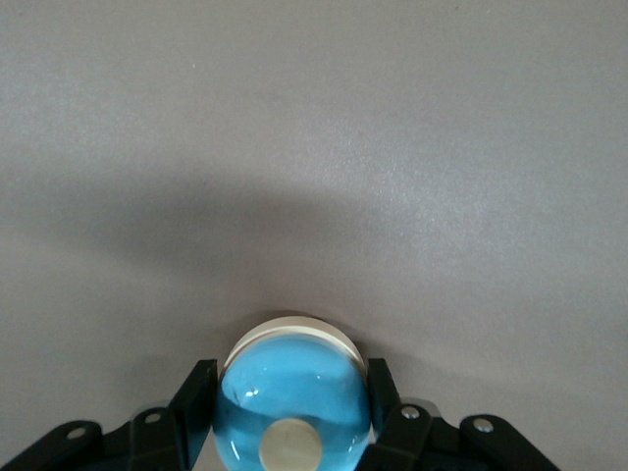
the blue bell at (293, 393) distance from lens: 12.2 cm.
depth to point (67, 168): 16.3 cm.
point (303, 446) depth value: 11.5 cm.
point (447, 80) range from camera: 15.7 cm.
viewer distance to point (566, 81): 15.6 cm.
